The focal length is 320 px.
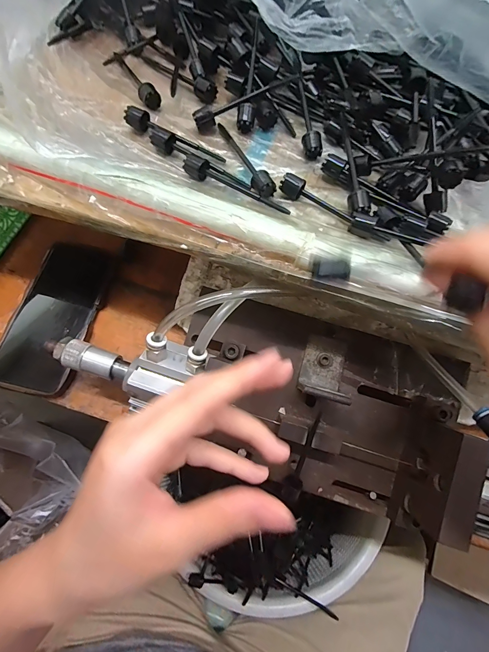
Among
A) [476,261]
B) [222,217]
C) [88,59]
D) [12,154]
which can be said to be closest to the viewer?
[476,261]

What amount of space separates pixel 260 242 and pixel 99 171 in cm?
12.4

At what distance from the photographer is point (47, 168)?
0.751 feet

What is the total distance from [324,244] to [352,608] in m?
0.46

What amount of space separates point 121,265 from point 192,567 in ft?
1.29

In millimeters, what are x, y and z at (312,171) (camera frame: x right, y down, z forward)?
(55, -124, 253)

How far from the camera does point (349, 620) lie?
0.39 m

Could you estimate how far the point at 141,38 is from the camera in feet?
0.95

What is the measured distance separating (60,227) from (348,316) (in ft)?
1.10

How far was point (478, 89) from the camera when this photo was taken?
237 mm

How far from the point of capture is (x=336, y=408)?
27.8cm

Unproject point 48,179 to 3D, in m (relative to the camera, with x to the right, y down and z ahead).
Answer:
(-0.144, -0.107, 0.231)

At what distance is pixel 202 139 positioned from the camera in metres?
0.26

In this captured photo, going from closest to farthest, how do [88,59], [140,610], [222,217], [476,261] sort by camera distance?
[476,261] → [222,217] → [88,59] → [140,610]

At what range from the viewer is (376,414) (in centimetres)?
27.6

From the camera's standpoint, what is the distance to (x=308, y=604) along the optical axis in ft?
1.32

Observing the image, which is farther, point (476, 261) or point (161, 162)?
point (161, 162)

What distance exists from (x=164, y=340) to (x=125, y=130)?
17.7cm

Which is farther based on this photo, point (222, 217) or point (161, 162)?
point (161, 162)

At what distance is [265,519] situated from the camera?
12.8 cm

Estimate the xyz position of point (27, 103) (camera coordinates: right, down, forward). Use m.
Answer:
(-0.152, -0.155, 0.221)

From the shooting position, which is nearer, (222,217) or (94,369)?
(222,217)
